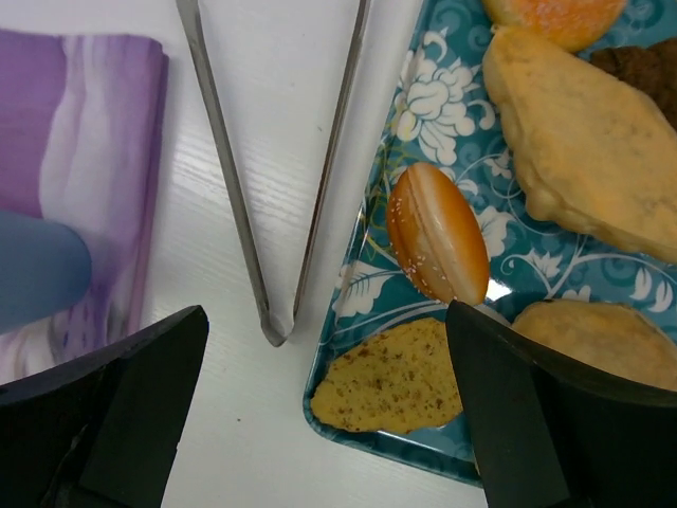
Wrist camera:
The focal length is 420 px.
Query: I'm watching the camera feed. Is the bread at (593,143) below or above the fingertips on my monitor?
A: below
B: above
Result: B
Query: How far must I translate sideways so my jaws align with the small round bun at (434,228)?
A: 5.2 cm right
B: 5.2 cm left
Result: A
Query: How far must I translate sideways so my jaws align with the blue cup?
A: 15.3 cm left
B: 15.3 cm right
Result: A
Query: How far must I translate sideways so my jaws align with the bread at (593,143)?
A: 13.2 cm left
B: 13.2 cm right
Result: B
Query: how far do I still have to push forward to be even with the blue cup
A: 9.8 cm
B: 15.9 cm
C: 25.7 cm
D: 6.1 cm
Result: D
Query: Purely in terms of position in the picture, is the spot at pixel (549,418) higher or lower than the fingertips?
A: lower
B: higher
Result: A
